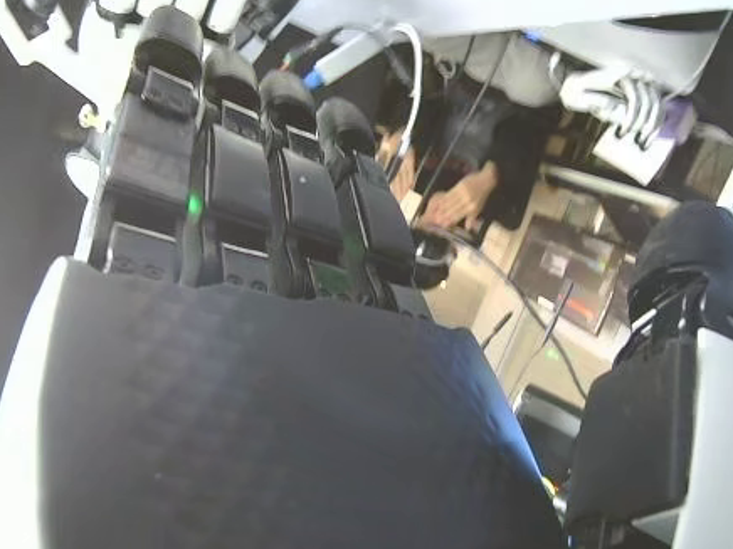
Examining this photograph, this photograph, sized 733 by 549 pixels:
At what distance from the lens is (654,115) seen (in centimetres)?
94.8

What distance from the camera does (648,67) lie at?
3.017 ft

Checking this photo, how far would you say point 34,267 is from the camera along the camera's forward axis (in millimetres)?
1040

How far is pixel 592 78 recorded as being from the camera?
101.6 cm

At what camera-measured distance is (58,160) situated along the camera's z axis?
0.990 metres

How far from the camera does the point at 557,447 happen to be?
600 mm

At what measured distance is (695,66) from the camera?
883 mm
